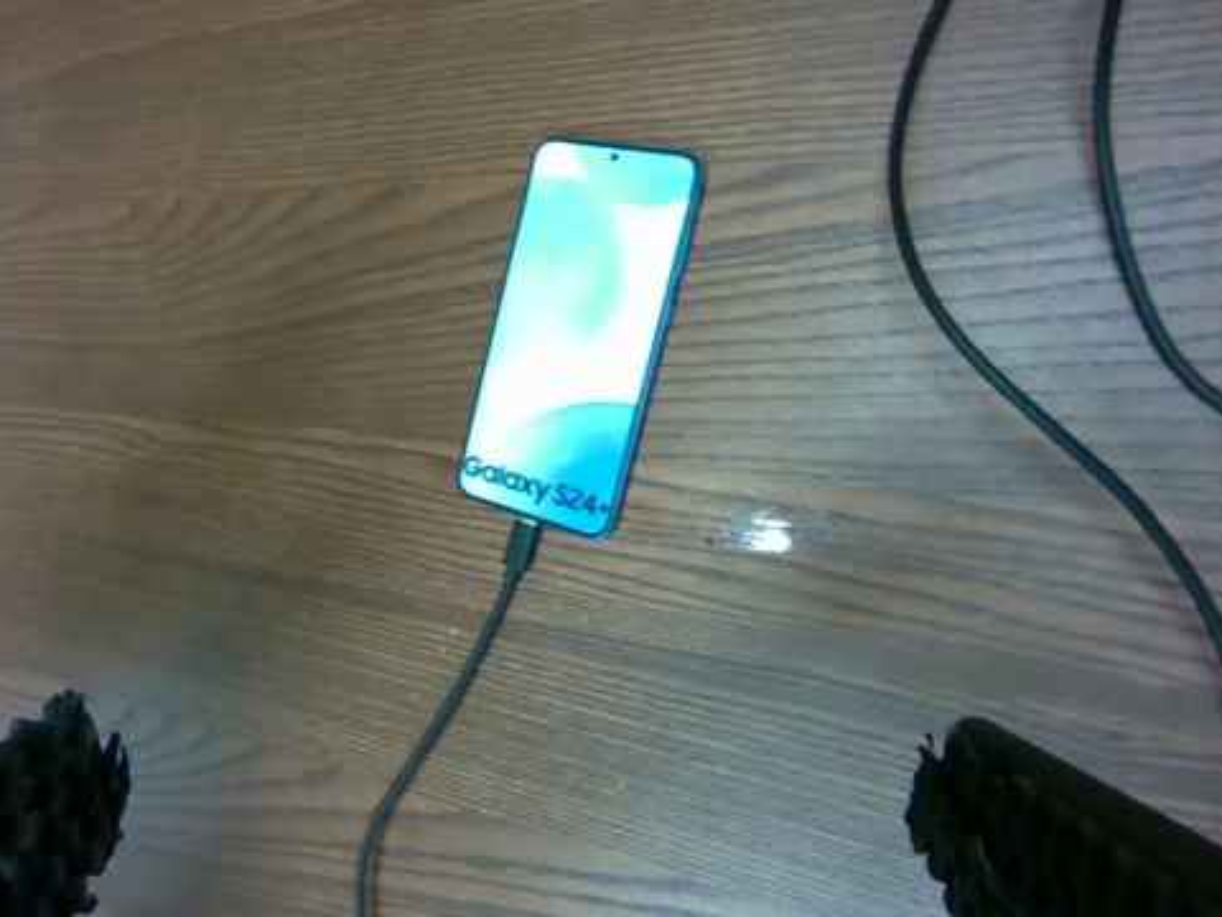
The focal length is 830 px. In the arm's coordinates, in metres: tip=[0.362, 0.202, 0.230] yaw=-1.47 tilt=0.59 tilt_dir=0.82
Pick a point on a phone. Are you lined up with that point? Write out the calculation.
Phone: at (612, 192)
Where the gripper would land: (796, 553)
Error right in the picture ≈ -0.072 m
Error up in the picture ≈ 0.143 m
Picture right, in the arm's axes = (cos(yaw), sin(yaw)) = (cos(-1.47), sin(-1.47)) = (0.101, -0.995)
Picture up, in the arm's axes = (-sin(yaw), cos(yaw)) = (0.995, 0.101)
Move = error right × picture right + error up × picture up = -0.072 × (0.101, -0.995) + 0.143 × (0.995, 0.101) = (0.135, 0.086) m
Target = tip + move = (0.362, 0.202) + (0.135, 0.086) = (0.497, 0.288) m
Distance to move = √(0.135² + 0.086²) = 0.160 m
Lined up (within 0.02 m)? 0.160 ≥ 0.02, so no
